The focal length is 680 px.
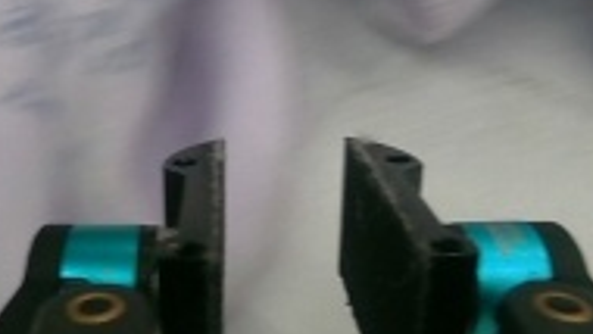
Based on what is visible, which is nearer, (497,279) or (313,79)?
(497,279)

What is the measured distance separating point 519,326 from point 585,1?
0.150 meters

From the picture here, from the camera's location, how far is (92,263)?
77mm

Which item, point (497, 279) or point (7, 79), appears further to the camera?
point (7, 79)

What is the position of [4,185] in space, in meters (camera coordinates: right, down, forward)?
(-0.078, 0.005, 0.174)

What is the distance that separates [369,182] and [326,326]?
0.197 ft

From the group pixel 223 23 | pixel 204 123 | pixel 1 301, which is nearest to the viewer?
pixel 1 301

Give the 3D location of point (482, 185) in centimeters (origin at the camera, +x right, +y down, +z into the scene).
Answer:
(4.2, 0.4, 16.4)

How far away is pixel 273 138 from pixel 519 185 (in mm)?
60

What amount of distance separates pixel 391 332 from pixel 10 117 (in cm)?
14.3

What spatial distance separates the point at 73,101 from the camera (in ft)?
0.620

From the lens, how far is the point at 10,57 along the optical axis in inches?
7.92

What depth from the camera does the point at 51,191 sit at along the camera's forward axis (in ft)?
0.564

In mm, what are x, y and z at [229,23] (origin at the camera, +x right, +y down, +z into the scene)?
(-20, -43, 202)

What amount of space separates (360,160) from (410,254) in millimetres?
25

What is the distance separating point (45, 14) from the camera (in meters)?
0.209

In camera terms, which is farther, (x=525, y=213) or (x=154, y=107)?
(x=154, y=107)

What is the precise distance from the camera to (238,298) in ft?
0.498

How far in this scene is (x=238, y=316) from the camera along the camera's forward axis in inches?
5.87

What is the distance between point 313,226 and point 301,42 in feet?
0.197

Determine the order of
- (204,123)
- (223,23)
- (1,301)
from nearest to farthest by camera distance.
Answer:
(1,301)
(204,123)
(223,23)

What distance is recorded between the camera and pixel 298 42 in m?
0.195

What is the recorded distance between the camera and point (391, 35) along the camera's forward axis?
7.61 inches
